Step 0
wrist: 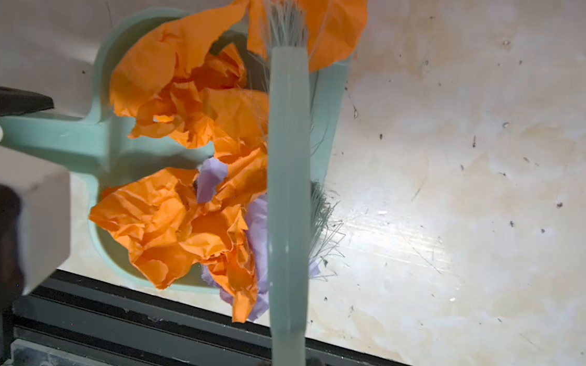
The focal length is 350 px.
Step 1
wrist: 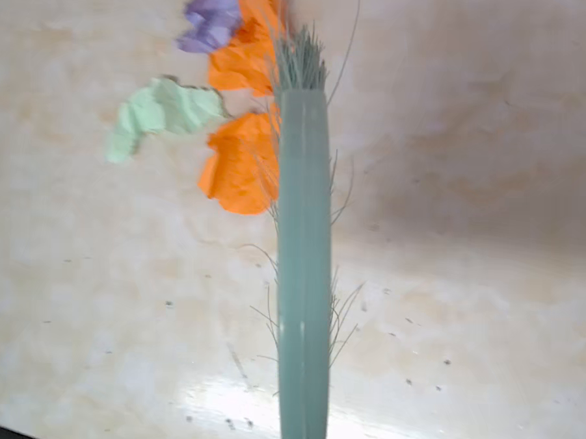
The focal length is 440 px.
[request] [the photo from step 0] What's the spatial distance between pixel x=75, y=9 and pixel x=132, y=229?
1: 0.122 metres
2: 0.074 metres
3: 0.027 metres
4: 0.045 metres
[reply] 1: 0.122 metres
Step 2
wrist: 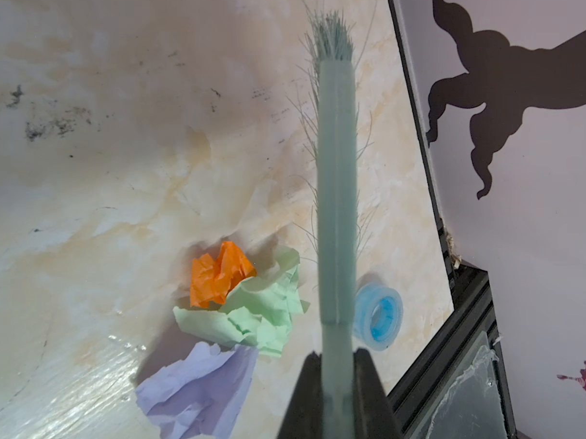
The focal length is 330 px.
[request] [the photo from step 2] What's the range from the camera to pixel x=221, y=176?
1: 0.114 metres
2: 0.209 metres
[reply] 2: 0.209 metres
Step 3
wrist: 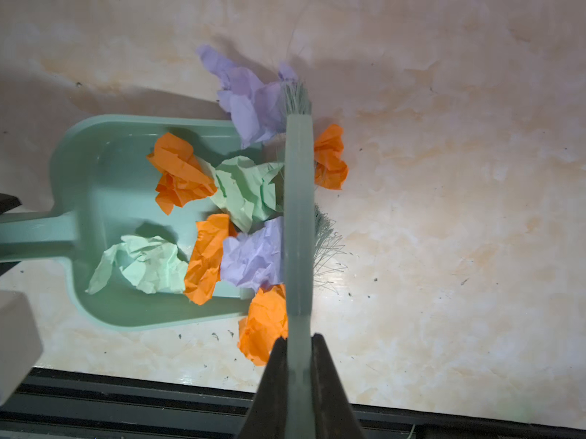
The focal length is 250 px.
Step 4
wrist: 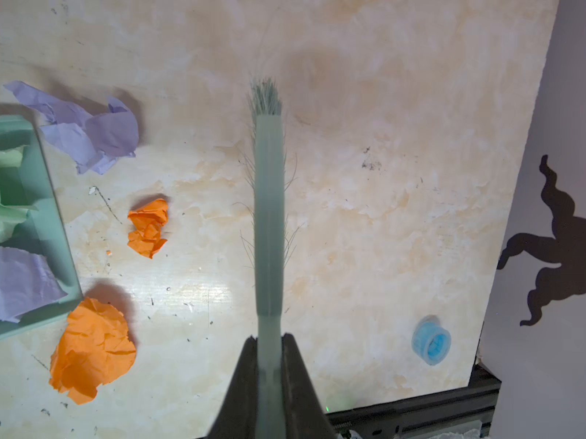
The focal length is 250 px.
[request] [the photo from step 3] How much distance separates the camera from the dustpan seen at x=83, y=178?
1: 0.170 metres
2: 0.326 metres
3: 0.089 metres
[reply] 1: 0.170 metres
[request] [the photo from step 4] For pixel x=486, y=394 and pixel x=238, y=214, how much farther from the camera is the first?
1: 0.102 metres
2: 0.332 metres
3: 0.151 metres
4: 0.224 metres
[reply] 4: 0.224 metres
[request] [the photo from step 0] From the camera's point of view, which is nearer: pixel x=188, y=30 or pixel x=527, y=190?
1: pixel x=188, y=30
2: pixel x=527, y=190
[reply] 1: pixel x=188, y=30
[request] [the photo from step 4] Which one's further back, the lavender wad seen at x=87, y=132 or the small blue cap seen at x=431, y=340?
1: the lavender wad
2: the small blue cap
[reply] 2: the small blue cap
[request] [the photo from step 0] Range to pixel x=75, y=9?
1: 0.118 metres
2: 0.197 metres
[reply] 2: 0.197 metres
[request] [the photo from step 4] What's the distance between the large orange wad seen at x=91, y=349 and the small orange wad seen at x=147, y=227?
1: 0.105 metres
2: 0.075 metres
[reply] 1: 0.105 metres
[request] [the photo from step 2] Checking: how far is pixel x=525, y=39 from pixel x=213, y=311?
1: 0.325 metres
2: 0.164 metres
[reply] 1: 0.325 metres
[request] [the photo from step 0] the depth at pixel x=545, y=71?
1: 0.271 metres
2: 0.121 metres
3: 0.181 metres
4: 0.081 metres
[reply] 3: 0.181 metres
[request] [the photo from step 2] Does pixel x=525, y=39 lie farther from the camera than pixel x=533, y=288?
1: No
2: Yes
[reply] 1: No
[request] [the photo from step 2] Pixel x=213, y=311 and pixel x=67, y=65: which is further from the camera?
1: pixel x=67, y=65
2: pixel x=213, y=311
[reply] 2: pixel x=213, y=311
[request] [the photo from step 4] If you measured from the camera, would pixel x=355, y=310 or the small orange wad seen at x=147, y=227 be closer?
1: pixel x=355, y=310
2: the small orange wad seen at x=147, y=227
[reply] 2: the small orange wad seen at x=147, y=227
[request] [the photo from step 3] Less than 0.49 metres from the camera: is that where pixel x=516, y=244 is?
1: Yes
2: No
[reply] 1: Yes
